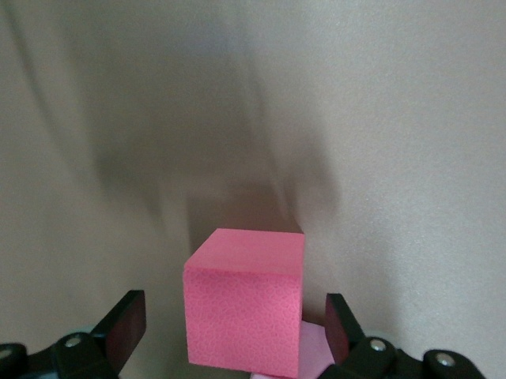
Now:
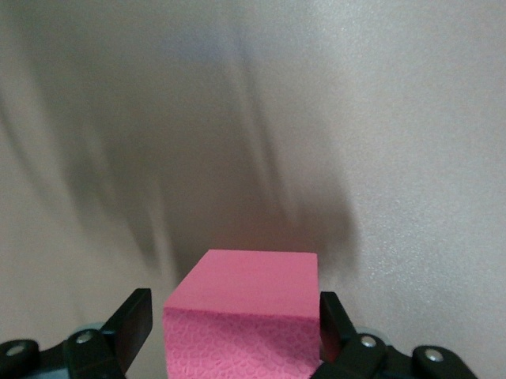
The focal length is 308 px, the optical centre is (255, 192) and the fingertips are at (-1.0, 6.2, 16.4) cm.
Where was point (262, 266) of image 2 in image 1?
[259, 242]
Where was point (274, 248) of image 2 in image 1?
[269, 229]
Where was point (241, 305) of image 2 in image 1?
[242, 267]
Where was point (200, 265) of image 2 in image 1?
[210, 239]
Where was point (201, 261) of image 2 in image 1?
[211, 237]
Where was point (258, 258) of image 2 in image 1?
[256, 236]
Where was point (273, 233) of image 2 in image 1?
[268, 217]
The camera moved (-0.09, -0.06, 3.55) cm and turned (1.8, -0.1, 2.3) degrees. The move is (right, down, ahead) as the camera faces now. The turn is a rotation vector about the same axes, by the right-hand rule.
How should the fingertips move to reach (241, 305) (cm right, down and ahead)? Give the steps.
Same point in image 1: (242, 267)
Lens distortion: small
With the camera's turn undone = (242, 267) rotated by (-1.8, 0.1, -2.3) degrees = (246, 278)
Disparity in y = 278 - 305 = -27 px
Pixels from centre = 278 - 192 = 86 px
Depth = (focal length * move down - pixels from centre * move ahead) / disparity = (308 * (-0.06) - 86 * 3.55) / (-27) = (-18.48 - 305.3) / (-27) = -323.78 / (-27) = 12.0 cm
Right of the camera = (x - centre x) * depth / focal length = (241 - 255) * 12.0 / 308 = -0.5 cm
Down from the camera = (y - centre y) * depth / focal length = (305 - 192) * 12.0 / 308 = 4.4 cm
From the fingertips = (right, down, depth) - fingertips = (-0.5, 4.4, 12.0) - (-1.0, 6.2, 16.4) = (0.5, -1.8, -4.4) cm
If I closed now, would that point be between the fingertips? no
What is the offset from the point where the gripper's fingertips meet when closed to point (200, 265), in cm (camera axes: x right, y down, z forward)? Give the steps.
Same point in image 1: (210, 239)
Lens distortion: small
With the camera's turn undone = (210, 239) rotated by (-1.8, 0.1, -2.3) degrees = (212, 251)
Disparity in y = 251 - 265 = -14 px
Pixels from centre = 251 - 192 = 59 px
Depth = (focal length * move down - pixels from centre * move ahead) / disparity = (308 * (-0.06) - 59 * 3.55) / (-14) = (-18.48 - 209.45) / (-14) = -227.93 / (-14) = 16.3 cm
Right of the camera = (x - centre x) * depth / focal length = (200 - 255) * 16.3 / 308 = -2.9 cm
Down from the camera = (y - centre y) * depth / focal length = (265 - 192) * 16.3 / 308 = 3.9 cm
From the fingertips = (right, down, depth) - fingertips = (-2.9, 3.9, 16.3) - (-1.0, 6.2, 16.4) = (-1.9, -2.3, -0.1) cm
If I closed now, would that point be between the fingertips? no
